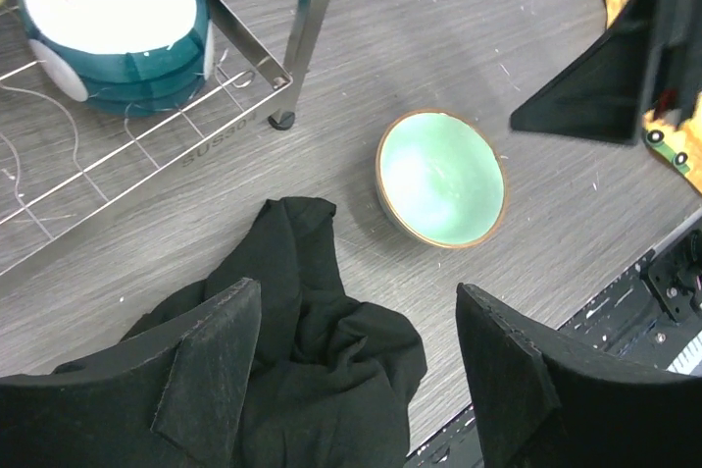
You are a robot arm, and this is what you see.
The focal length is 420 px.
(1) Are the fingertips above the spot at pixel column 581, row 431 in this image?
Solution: Yes.
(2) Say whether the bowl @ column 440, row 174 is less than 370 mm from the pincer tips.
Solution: Yes.
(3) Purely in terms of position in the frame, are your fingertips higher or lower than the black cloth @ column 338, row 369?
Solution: Higher.
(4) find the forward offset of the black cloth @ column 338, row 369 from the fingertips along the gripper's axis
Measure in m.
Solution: 0.016 m.
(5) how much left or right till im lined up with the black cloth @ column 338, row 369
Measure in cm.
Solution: 1.2 cm to the left.
